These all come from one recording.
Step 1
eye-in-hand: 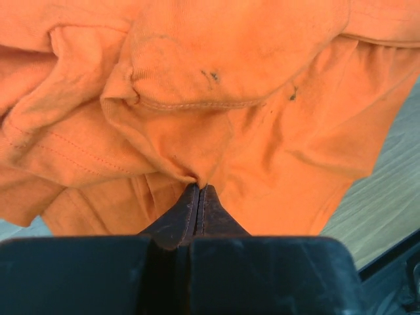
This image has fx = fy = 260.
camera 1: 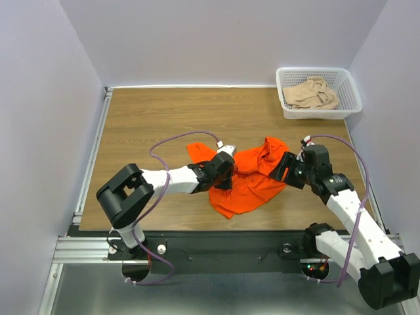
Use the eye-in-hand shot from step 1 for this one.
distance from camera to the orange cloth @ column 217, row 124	5 in
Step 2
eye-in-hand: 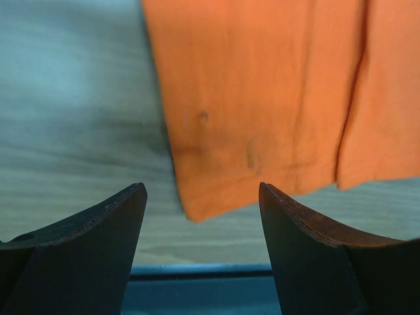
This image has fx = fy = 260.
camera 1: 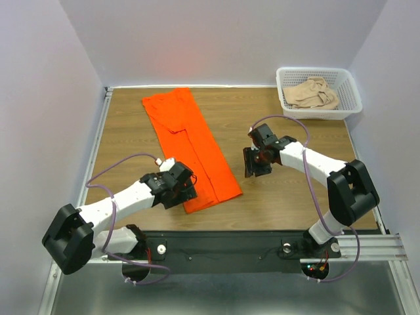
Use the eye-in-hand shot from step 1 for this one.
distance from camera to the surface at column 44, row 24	4 in
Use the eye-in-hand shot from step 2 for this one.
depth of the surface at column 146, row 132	6 in
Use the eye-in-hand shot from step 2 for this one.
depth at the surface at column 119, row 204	4 in
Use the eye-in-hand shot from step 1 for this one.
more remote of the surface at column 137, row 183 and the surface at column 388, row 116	the surface at column 388, row 116
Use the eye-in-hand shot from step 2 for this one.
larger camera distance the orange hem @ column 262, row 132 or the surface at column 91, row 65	the orange hem @ column 262, row 132
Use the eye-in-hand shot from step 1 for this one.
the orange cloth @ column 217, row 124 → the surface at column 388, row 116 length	6 in
